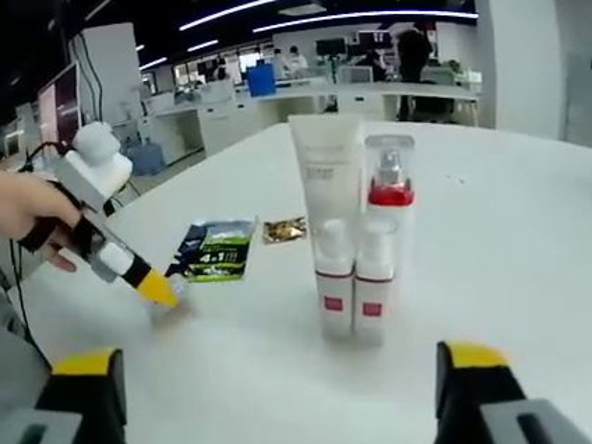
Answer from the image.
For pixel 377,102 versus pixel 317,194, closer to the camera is pixel 317,194.
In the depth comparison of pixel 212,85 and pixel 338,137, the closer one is pixel 338,137.
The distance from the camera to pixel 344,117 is 21 cm.
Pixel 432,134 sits 83 cm from the camera.
